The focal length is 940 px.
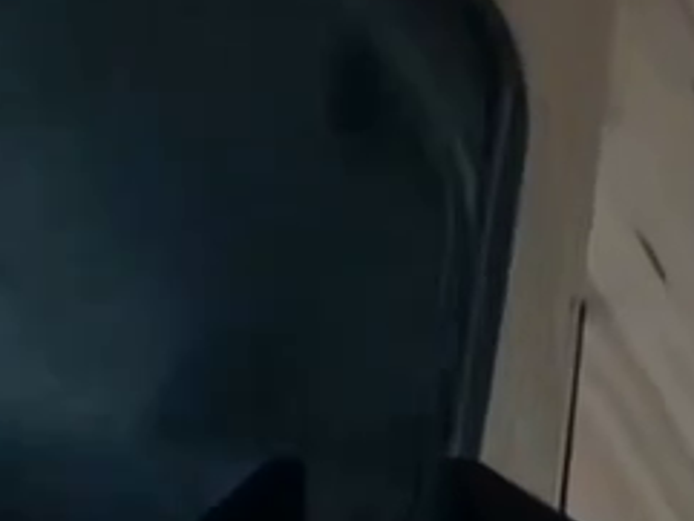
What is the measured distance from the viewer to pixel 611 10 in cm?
30.8

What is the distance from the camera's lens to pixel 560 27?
12.32 inches

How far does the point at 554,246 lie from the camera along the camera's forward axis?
0.339 metres

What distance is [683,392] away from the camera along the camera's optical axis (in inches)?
13.68

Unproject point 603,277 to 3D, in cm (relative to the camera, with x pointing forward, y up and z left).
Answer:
(33.9, -0.7, -9.1)

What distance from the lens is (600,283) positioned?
34.0 cm

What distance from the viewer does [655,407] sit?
35.2cm

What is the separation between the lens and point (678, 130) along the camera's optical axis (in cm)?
31.6

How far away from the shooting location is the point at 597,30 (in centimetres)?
31.1

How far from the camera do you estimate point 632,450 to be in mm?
360
